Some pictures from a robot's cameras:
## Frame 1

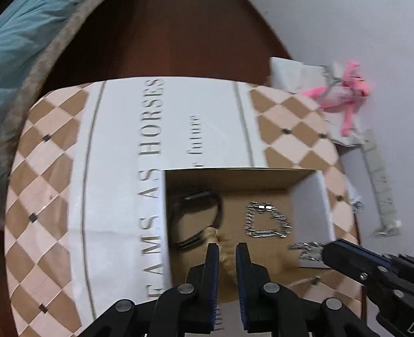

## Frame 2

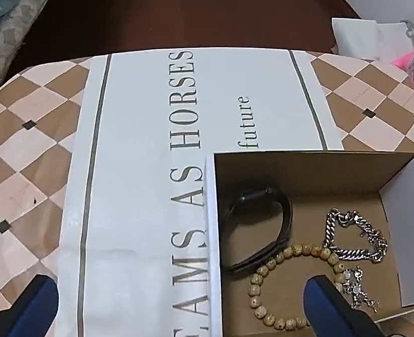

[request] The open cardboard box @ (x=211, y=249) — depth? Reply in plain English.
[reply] Depth: 6.6 inches.
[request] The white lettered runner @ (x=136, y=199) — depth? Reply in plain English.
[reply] Maybe 10.1 inches.
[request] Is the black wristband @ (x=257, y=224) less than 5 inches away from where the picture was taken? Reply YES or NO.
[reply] NO
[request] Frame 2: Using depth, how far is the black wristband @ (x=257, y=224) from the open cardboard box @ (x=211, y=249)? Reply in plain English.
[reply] Roughly 3.5 inches.
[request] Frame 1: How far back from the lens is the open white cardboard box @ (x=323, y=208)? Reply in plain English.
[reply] About 7.8 inches from the camera.
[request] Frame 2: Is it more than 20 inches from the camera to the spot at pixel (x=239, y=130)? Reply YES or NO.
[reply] NO
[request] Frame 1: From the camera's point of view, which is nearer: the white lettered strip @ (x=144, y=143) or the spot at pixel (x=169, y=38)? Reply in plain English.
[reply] The nearer one is the white lettered strip @ (x=144, y=143).
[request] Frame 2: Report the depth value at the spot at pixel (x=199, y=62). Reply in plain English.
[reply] About 13.6 inches from the camera.
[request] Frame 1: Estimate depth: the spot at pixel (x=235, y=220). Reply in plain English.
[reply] Close to 9.5 inches.
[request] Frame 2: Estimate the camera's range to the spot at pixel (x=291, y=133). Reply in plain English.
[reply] The depth is 11.8 inches.
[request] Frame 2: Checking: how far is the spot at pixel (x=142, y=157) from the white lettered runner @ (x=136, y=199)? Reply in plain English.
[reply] Approximately 1.6 inches.
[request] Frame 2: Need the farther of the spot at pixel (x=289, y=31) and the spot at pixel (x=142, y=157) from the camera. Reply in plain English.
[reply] The spot at pixel (x=289, y=31) is further away.
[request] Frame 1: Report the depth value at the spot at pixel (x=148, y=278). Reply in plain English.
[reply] Depth: 7.7 inches.
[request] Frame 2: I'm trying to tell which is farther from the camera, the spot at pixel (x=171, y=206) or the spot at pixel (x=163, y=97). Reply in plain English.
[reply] The spot at pixel (x=163, y=97) lies farther out.
